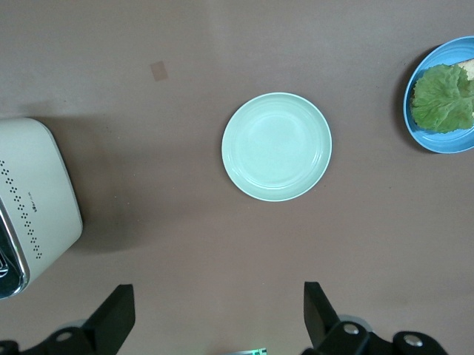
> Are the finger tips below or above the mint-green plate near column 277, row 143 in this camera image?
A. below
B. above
A
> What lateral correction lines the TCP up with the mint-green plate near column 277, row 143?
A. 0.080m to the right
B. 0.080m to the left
A
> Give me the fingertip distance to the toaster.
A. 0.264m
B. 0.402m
B
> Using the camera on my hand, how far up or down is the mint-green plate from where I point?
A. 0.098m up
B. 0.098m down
A
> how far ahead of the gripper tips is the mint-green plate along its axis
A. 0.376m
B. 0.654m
A
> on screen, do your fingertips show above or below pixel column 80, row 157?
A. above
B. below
B
